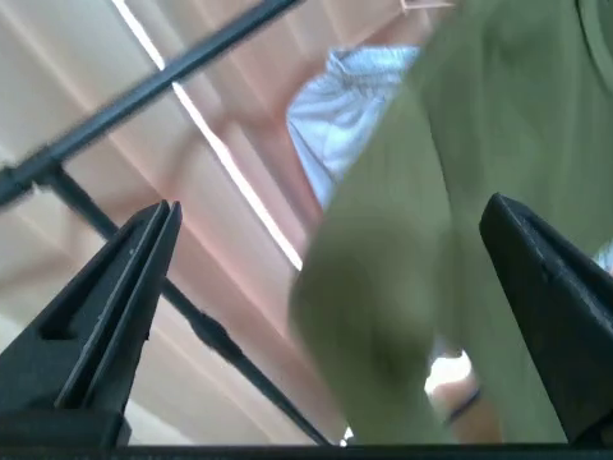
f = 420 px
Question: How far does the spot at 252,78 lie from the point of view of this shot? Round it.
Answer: That's 64cm.

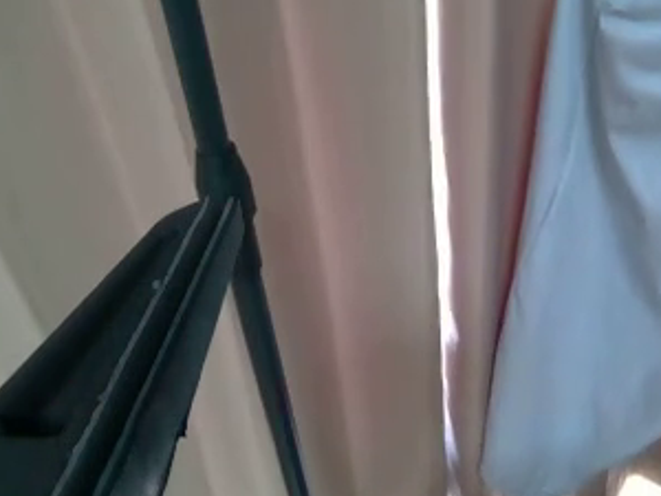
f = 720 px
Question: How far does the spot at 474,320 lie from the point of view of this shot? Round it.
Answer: That's 77cm.

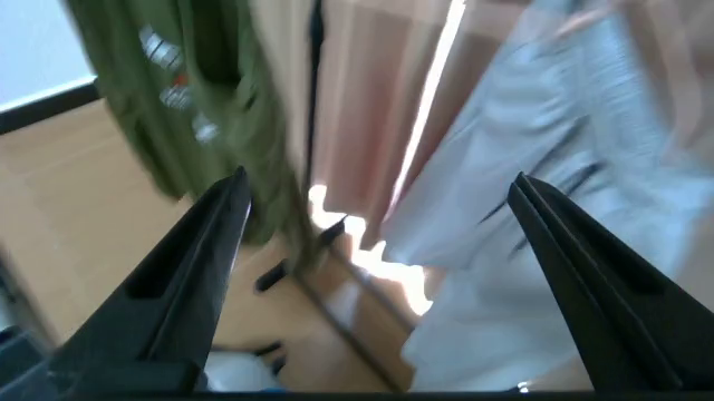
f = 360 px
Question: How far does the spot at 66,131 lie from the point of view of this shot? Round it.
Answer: That's 146cm.

